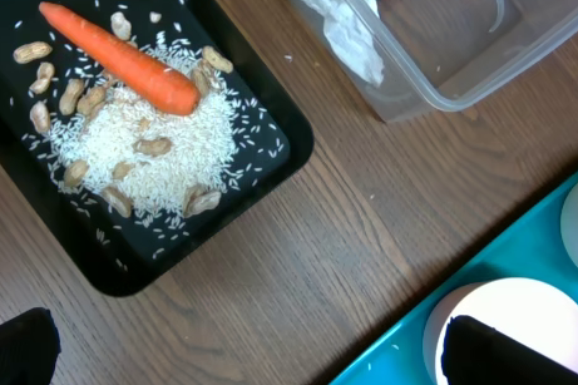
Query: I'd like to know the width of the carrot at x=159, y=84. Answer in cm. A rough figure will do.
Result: It measures about 2 cm.
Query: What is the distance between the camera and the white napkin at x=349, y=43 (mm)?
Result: Maybe 319 mm.
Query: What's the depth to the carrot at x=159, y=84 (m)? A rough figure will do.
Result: Around 0.29 m.
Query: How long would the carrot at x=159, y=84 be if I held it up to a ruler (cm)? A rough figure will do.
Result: About 13 cm.
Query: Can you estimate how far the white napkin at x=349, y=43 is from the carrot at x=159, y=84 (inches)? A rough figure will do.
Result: It comes to 6 in.
